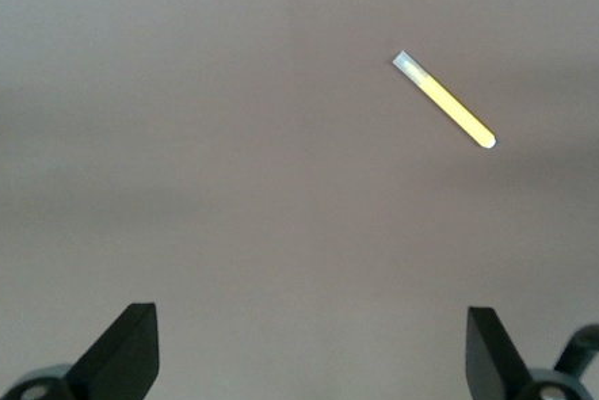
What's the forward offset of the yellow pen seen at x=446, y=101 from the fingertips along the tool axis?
35.7 centimeters
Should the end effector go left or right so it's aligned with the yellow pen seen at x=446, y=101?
Right
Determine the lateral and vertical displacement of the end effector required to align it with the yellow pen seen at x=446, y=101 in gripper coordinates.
10.7 centimeters right, 4.4 centimeters up
